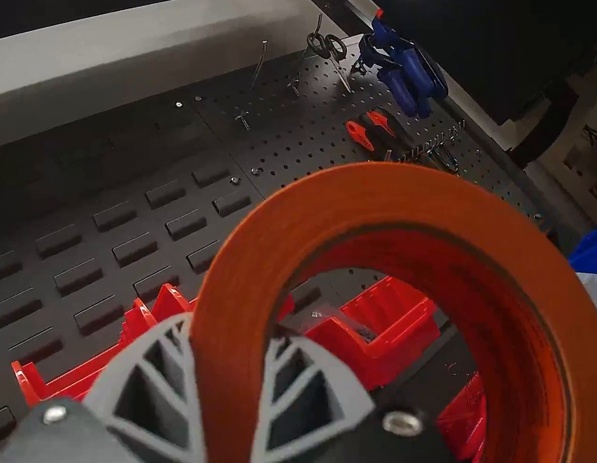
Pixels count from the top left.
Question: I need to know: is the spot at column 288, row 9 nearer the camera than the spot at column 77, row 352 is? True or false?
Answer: False.

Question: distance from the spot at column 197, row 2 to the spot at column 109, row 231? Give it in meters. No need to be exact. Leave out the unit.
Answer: 0.68

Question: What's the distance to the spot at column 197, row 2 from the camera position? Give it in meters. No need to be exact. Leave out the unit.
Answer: 0.96

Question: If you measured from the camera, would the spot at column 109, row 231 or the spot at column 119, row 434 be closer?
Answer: spot at column 119, row 434

